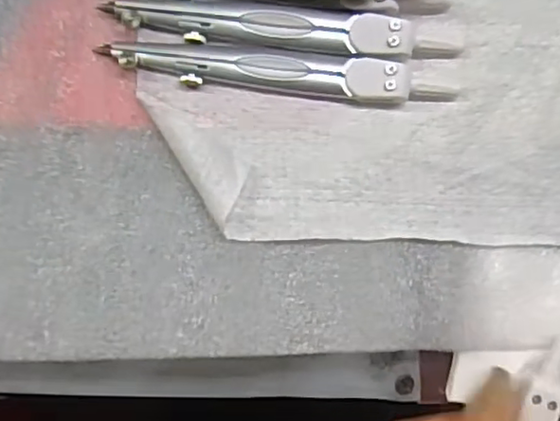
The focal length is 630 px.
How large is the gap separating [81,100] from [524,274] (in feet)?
0.579

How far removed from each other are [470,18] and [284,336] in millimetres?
135

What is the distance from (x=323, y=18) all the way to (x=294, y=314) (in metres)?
0.107

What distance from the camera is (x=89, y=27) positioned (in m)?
0.233

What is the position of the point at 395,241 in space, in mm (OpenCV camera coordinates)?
(42, 11, 223)

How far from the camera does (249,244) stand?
217 millimetres

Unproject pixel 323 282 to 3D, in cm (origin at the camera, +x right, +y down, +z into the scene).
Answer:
(1.5, 2.5, 21.5)

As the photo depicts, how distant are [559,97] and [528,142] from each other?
0.071ft

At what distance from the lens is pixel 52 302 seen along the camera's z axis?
0.213 meters

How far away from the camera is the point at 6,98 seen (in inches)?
9.09

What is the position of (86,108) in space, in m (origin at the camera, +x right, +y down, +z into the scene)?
(-0.070, -0.037, 0.231)

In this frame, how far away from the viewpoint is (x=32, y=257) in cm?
21.9

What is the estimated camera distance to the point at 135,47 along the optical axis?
0.232m

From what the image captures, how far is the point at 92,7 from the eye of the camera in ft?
0.766

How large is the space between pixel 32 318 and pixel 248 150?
9.1cm

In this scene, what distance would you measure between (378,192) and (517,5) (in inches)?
3.52

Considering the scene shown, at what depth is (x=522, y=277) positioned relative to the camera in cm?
23.4

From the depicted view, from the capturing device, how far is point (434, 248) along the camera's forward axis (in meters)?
0.227
